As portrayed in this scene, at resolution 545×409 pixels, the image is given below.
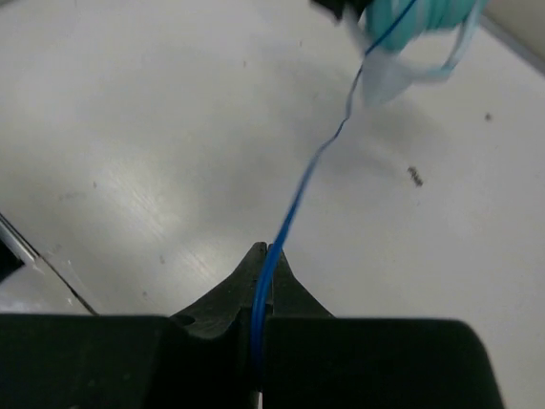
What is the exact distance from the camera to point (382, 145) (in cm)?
50.5

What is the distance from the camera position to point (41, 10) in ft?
1.625

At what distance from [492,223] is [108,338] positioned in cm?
55.2

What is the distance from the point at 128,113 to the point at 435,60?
457mm

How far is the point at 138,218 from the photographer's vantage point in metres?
0.428

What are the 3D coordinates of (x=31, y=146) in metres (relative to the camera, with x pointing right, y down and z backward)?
(-0.278, -0.067, -0.436)

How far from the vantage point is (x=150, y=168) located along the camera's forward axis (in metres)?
0.448

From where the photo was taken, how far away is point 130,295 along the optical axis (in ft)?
1.312

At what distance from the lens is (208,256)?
425 mm

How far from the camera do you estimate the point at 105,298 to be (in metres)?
0.396

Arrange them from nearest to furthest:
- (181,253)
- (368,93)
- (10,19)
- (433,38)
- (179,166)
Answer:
(368,93) < (181,253) < (179,166) < (10,19) < (433,38)

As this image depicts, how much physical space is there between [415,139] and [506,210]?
15.7 cm

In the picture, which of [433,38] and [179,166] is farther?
[433,38]

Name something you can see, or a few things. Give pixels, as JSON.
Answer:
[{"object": "thin blue cable", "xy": [303, 182]}]

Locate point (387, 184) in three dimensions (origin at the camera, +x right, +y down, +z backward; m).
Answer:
(0.151, -0.026, -0.487)

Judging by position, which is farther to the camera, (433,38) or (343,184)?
(433,38)

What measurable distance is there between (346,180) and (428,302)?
0.584ft

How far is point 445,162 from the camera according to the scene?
20.12 inches
